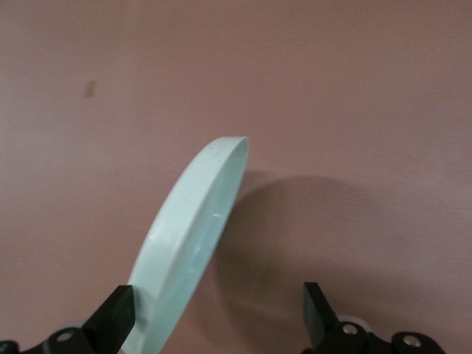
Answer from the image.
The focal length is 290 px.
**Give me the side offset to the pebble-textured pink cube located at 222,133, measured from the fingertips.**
No pebble-textured pink cube in view, so I can't say.

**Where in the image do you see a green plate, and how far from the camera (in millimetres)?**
195,243, 280 mm

